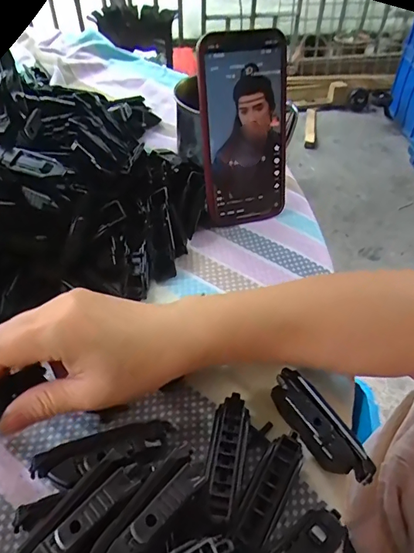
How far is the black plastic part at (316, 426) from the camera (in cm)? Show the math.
Edges: (280, 372), (368, 484)
Physical span parallel to the image plane ~ 8.8 cm
Span in pixels = sqrt((368 - 280)**2 + (484 - 372)**2) = 142 px
Focal length ~ 440 px
Depth = focal length * physical span / span in pixels = 440 * 8.8 / 142 = 27.3 cm
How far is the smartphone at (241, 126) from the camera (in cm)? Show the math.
Edges: (239, 31), (249, 222)
Physical span parallel to the image plane ~ 16.6 cm
Span in pixels = sqrt((249 - 239)**2 + (222 - 31)**2) = 191 px
Depth = focal length * physical span / span in pixels = 440 * 16.6 / 191 = 38.2 cm
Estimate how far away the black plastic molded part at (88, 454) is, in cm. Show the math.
Edges: (32, 478), (173, 427)
Physical span parallel to the image plane ~ 8.8 cm
Span in pixels = sqrt((173 - 32)**2 + (478 - 427)**2) = 150 px
Depth = focal length * physical span / span in pixels = 440 * 8.8 / 150 = 25.8 cm
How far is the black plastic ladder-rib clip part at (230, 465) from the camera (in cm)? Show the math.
Edges: (235, 393), (217, 522)
Physical span parallel to the image plane ~ 7.5 cm
Span in pixels = sqrt((235 - 217)**2 + (522 - 393)**2) = 130 px
Depth = focal length * physical span / span in pixels = 440 * 7.5 / 130 = 25.4 cm
